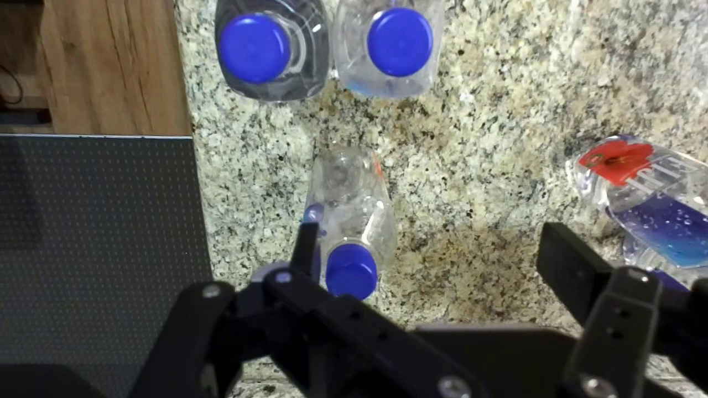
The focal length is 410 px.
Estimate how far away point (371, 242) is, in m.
0.259
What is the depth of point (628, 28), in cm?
34.9
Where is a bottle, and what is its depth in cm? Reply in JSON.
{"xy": [271, 37], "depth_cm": 17.8}
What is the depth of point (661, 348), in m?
0.116
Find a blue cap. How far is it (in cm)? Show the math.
Position in the image: (399, 40)
Opposite edges: (367, 42), (432, 42)
Span in the image = 432 − 367 = 65 px
Physical span ≈ 2.9 cm
Distance from the camera = focal length × physical span ÷ span in the image = 410 × 2.9 ÷ 65 = 18.3 cm
